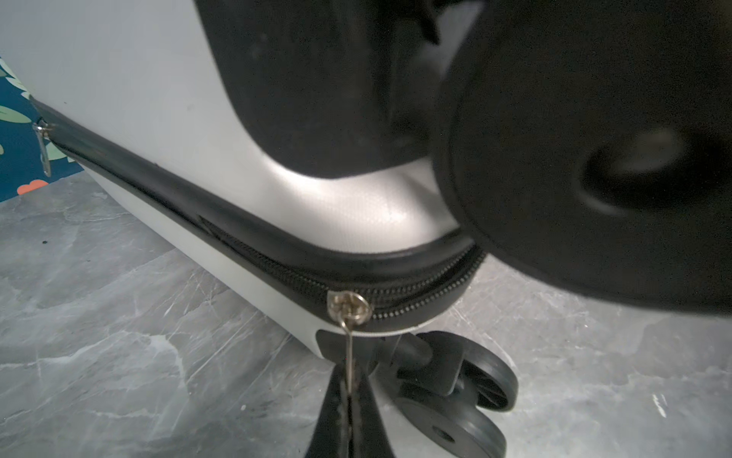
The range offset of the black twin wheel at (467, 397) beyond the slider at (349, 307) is 56 mm.
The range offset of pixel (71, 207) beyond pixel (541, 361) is 126 mm.
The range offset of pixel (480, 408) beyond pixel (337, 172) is 104 mm.
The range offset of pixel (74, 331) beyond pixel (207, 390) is 31 mm.
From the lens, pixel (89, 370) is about 193 mm away.
